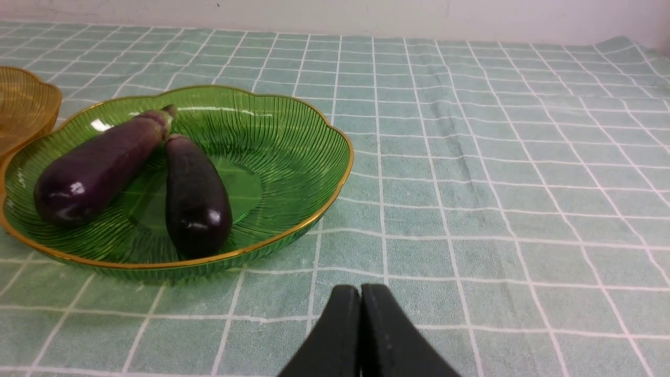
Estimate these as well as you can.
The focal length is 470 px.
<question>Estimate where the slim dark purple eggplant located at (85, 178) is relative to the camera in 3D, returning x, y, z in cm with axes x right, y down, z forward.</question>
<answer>(-17.7, -1.3, 32.5)</answer>
